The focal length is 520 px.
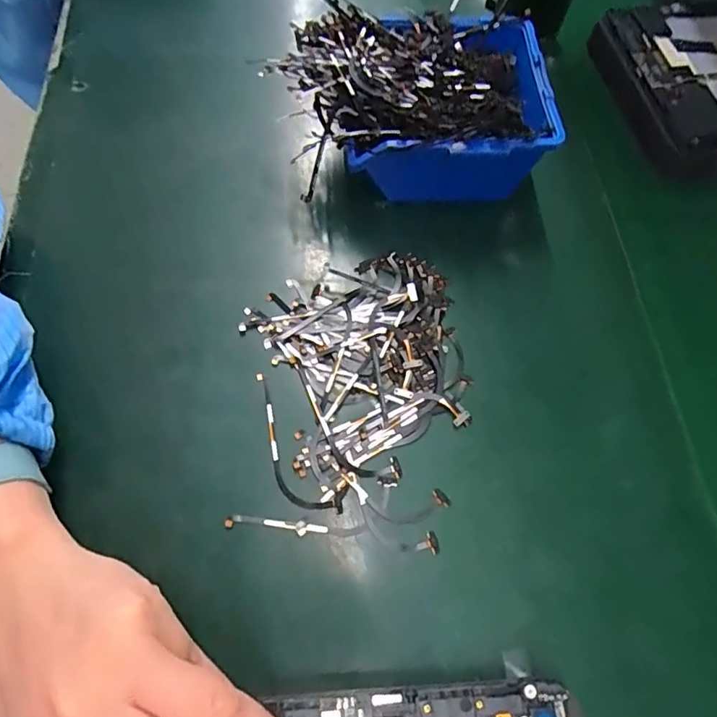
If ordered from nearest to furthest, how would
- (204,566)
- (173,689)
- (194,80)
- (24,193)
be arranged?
(173,689)
(204,566)
(24,193)
(194,80)

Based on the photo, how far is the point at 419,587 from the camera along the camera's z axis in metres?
0.262

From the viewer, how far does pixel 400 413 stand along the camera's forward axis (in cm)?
29.1

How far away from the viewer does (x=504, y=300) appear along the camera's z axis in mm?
336

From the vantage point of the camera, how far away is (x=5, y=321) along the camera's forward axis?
0.243 m

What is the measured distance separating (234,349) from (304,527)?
0.365ft

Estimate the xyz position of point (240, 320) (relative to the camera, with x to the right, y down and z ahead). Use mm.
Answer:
(-72, -23, 317)

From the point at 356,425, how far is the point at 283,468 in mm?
46

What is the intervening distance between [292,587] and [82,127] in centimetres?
35.8

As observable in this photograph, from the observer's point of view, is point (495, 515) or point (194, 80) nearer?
point (495, 515)

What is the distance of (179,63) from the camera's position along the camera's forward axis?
0.415m

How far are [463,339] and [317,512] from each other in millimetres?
134

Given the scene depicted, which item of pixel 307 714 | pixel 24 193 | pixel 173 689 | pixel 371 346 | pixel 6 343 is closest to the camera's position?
pixel 173 689

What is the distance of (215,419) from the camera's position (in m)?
0.290

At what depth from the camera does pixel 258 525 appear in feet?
0.871

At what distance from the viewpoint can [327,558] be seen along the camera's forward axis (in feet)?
0.867

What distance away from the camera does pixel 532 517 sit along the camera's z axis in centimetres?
27.6

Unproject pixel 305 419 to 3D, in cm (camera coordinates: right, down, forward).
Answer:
(-2.9, 3.4, 28.9)

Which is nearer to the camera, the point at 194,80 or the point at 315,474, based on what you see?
the point at 315,474

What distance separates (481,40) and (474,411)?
253mm

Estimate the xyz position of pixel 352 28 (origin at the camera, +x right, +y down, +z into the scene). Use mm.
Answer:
(-4, -211, 333)

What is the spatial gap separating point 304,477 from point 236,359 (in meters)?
0.082
